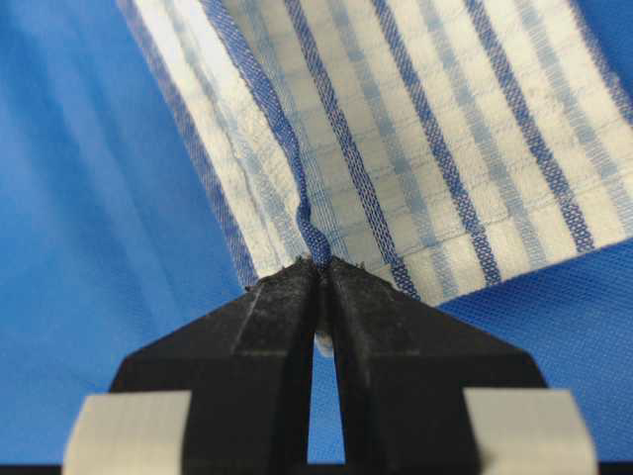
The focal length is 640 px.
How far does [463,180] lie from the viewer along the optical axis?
19.8 cm

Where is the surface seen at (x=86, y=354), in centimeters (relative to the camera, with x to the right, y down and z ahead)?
(-8.2, 3.8, 22.7)

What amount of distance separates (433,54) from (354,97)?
0.092ft

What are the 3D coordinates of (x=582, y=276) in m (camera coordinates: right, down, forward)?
(0.080, 0.009, 0.192)

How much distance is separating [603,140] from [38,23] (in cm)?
19.7

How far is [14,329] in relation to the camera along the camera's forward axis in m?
0.234

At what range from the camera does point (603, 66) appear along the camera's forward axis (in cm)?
18.9

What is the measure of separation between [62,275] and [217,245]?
61mm

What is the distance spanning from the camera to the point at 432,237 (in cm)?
19.9

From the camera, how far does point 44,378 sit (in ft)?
0.759

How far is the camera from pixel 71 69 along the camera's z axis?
228 millimetres

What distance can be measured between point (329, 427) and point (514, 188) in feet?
0.316

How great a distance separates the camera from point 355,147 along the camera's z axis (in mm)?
205

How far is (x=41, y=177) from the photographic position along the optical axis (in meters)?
0.231

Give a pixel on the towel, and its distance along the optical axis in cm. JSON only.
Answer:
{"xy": [425, 130], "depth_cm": 20.1}
